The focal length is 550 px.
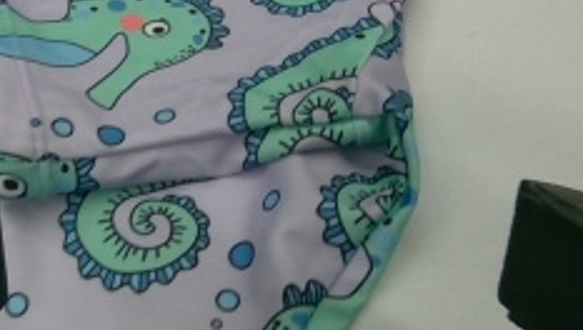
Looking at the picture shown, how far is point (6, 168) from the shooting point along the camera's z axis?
13.9cm

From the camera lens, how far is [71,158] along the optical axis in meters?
0.142

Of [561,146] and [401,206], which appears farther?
[561,146]

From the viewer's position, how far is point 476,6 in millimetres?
198

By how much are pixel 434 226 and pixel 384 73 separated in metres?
0.044

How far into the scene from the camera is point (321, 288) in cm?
13.5

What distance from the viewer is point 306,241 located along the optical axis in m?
0.140

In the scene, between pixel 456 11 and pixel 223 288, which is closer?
pixel 223 288

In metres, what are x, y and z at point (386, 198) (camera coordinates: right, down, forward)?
(0.024, 0.009, 0.146)

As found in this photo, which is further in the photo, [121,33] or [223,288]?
[121,33]

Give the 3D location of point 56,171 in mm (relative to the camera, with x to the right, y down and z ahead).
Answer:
(-65, 2, 141)

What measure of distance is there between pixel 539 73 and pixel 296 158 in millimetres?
83

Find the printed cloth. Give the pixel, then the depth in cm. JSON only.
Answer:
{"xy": [173, 116], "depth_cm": 15.7}

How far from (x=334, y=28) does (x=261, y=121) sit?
4.3cm

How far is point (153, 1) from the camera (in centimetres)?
19.0

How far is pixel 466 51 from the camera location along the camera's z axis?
0.187m

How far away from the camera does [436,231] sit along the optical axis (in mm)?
151

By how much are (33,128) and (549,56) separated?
0.525ft
